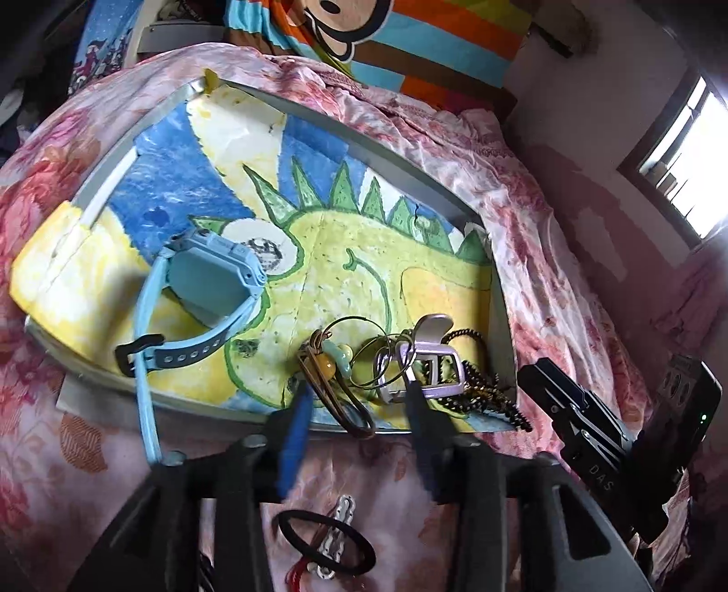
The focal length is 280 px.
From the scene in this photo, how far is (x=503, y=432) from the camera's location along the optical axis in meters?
0.22

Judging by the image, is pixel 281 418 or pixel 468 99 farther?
pixel 468 99

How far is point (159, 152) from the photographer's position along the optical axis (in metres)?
0.14

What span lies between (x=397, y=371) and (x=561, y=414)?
11.4 cm

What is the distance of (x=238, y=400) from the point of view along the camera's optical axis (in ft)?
0.42

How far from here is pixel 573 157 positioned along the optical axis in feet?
2.96

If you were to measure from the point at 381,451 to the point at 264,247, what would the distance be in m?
0.16

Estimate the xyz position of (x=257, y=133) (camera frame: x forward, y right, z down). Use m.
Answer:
(0.201, -0.092, -0.166)

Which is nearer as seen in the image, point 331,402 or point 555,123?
point 331,402

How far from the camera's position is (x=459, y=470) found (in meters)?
0.07

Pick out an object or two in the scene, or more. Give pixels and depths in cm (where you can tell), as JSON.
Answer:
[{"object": "shallow tray", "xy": [98, 334]}, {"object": "small silver clip", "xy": [345, 507], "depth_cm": 14.2}, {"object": "yellow bead", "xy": [328, 369], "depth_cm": 15.2}, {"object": "window", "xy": [683, 155]}, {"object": "light blue watch", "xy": [205, 283], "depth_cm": 11.7}]

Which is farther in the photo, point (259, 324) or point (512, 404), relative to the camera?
point (512, 404)

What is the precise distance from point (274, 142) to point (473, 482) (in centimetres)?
27.2

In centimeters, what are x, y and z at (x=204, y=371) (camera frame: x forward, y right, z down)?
(12.9, -8.1, 2.8)

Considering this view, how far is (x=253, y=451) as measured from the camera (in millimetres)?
71

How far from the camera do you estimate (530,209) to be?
87.0 centimetres

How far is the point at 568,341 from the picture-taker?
0.39 meters

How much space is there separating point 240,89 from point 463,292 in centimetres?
29.8
